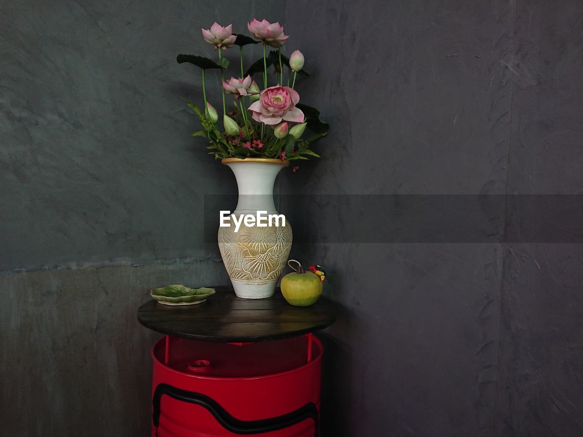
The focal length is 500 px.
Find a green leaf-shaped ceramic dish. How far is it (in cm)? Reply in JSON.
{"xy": [181, 295], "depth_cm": 167.8}
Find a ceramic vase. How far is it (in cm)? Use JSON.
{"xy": [255, 241], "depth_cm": 160.3}
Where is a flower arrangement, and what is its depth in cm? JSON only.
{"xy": [255, 104], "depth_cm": 154.5}
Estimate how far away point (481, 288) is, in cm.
123.6
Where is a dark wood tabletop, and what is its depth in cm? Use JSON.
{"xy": [237, 318], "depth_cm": 147.3}
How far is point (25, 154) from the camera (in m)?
1.576
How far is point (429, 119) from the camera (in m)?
1.358
